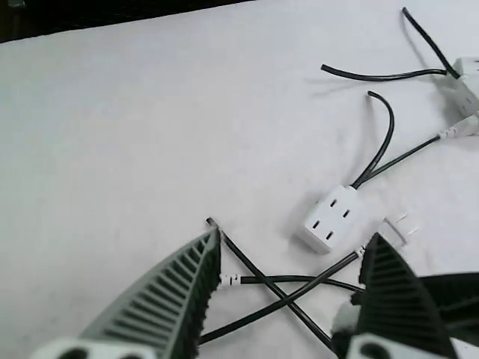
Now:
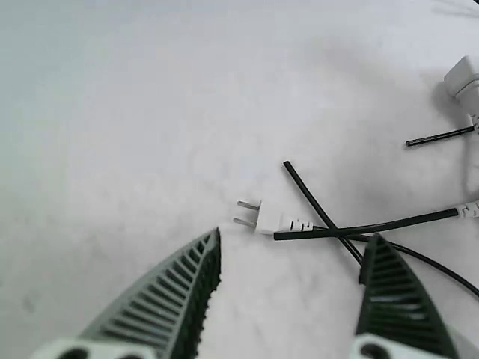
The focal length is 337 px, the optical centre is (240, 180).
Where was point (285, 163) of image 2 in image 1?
[208, 220]
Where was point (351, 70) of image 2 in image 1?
[256, 122]
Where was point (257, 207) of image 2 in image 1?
hidden
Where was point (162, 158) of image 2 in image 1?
[88, 241]
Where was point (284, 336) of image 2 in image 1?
out of view
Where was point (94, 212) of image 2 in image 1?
[26, 311]
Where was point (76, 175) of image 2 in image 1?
[4, 276]
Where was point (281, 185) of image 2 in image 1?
hidden
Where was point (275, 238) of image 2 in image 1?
hidden
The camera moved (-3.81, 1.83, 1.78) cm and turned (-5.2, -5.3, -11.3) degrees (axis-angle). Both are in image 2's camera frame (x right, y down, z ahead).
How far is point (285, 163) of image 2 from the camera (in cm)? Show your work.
In image 1: (208, 220)
Lens distortion: small
Without the rotation = (208, 220) rotated by (5.2, 5.3, 11.3) degrees = (235, 185)
Parallax in x = 235 − 285 = -50 px
Pixels from centre = 235 − 240 = -5 px
Depth = (focal length × move right − pixels from centre × move ahead) / parallax = (337 × (-3.81) − (-5) × 1.78) / (-50) = (-1283.97 − (-8.9)) / (-50) = -1275.07 / (-50) = 25.5 cm
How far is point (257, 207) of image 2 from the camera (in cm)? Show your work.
In image 1: hidden, so can't triangulate
Depth by eye ≈ 24.1 cm
